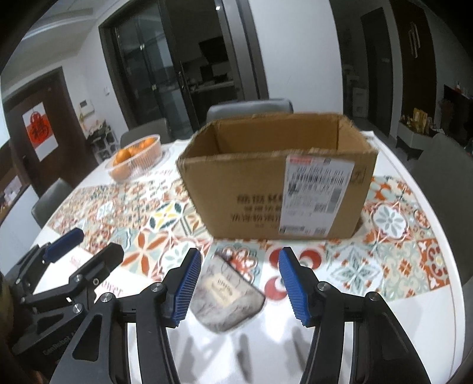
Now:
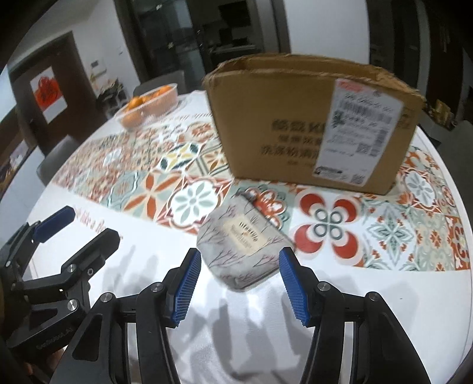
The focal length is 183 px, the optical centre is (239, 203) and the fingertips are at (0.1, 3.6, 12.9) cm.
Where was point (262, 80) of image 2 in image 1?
[223, 165]
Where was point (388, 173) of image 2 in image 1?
[351, 219]
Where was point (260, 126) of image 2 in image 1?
[227, 200]
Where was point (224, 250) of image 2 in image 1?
[206, 304]
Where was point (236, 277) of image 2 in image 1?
[217, 324]
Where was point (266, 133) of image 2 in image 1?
[233, 205]
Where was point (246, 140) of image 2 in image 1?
[217, 211]
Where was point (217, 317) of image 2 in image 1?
[203, 355]
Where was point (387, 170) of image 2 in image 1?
[349, 217]
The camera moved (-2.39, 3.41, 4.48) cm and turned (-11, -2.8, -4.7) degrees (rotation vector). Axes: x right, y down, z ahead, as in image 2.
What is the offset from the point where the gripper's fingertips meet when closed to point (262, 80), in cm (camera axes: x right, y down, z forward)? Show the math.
In image 1: (223, 165)
Lens distortion: too large to triangulate
Depth ≈ 13.8 cm
Right of the camera ≈ 2.1 cm
Down from the camera ≈ -11.3 cm
Offset = (right, down, depth) − fingertips = (2.1, -11.3, 13.8) − (0.1, 3.6, 12.9) = (2.0, -14.9, 0.9) cm
If I closed now, would that point be between the fingertips? no
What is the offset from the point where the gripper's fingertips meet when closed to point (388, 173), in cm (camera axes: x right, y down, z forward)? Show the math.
In image 1: (351, 219)
Lens distortion: too large to triangulate
Depth ≈ 16.7 cm
Right of the camera ≈ 18.5 cm
Down from the camera ≈ -3.7 cm
Offset = (right, down, depth) − fingertips = (18.5, -3.7, 16.7) − (0.1, 3.6, 12.9) = (18.4, -7.3, 3.8) cm
If I closed now, would that point be between the fingertips? no
